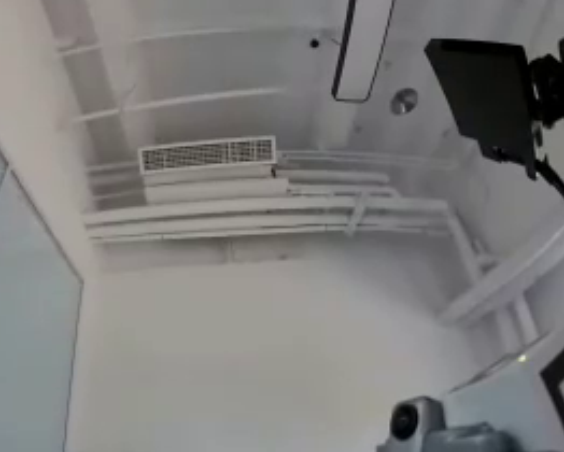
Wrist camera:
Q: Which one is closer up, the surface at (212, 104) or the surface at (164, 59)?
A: the surface at (164, 59)
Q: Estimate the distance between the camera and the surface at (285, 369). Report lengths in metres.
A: approximately 2.42 meters
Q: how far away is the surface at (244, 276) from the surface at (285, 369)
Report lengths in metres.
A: approximately 0.84 meters
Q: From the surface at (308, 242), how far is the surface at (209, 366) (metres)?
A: approximately 1.50 meters
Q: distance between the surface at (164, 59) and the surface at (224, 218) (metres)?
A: approximately 1.30 meters
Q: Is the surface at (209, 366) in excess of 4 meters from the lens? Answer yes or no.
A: no
